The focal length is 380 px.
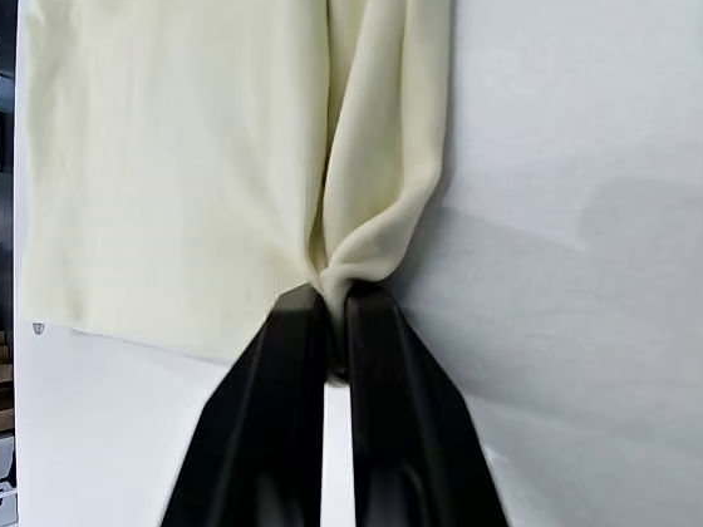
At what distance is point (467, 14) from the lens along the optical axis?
3.20 inches

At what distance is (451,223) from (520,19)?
4.1 centimetres

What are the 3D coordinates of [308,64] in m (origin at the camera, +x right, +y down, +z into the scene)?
(-0.010, -0.049, 0.097)

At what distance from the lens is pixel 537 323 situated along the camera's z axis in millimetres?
73

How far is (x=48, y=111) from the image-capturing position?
0.927ft

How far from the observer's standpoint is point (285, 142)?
0.331 feet

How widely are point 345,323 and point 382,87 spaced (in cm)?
5.2

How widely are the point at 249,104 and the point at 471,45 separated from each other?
0.212 feet

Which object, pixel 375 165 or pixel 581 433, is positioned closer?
pixel 581 433

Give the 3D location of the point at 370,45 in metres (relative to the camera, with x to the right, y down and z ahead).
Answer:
(0.004, -0.046, 0.084)

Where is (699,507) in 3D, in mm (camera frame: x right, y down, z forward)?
(57, 40, 58)

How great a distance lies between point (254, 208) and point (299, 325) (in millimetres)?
52

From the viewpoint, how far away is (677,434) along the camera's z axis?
6.0 centimetres

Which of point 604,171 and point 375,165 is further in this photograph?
point 375,165

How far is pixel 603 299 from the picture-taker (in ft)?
0.218

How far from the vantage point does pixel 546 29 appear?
0.073 m

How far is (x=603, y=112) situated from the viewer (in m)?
0.068

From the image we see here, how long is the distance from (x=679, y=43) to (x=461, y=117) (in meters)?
0.037

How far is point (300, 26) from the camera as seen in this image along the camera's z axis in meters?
0.098

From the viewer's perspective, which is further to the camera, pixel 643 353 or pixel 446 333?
pixel 446 333
